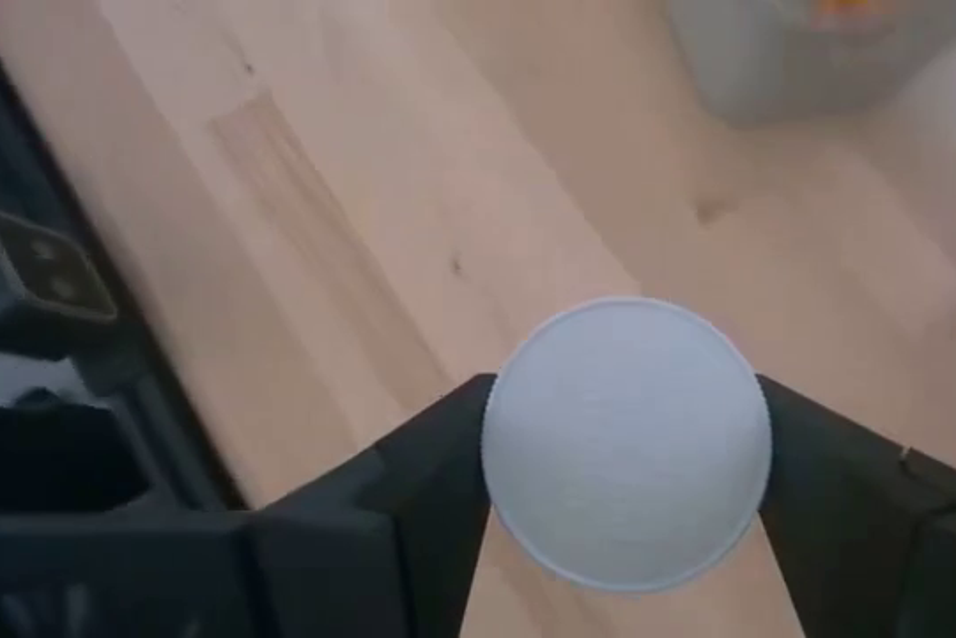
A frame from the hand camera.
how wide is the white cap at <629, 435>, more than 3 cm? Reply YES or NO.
YES
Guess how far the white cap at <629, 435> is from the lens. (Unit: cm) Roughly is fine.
9 cm
